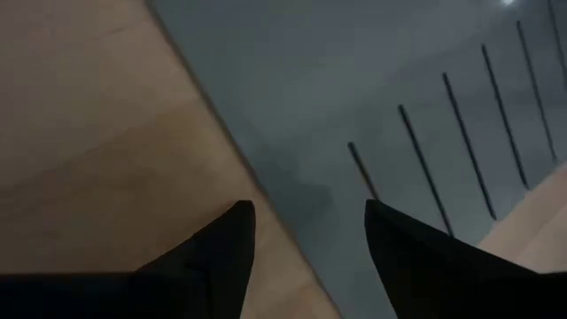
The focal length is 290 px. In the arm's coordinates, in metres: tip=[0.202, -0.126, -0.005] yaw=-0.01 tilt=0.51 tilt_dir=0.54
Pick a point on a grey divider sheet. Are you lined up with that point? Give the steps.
Grey divider sheet: at (307, 66)
Where the gripper would land: (299, 206)
Offset right in the image ≈ 0.008 m
Offset up in the image ≈ 0.059 m
Image right, in the arm's axes = (cos(yaw), sin(yaw)) = (cos(-0.01), sin(-0.01)) = (1.000, -0.010)
Image up, in the arm's axes = (-sin(yaw), cos(yaw)) = (0.010, 1.000)
Move = offset right × image right + offset up × image up = 0.008 × (1.000, -0.010) + 0.059 × (0.010, 1.000) = (0.009, 0.059) m
Goal = tip + move = (0.202, -0.126) + (0.009, 0.059) = (0.211, -0.067) m
Length of the move = √(0.009² + 0.059²) = 0.060 m
Lined up (within 0.02 m)? 0.060 ≥ 0.02, so no
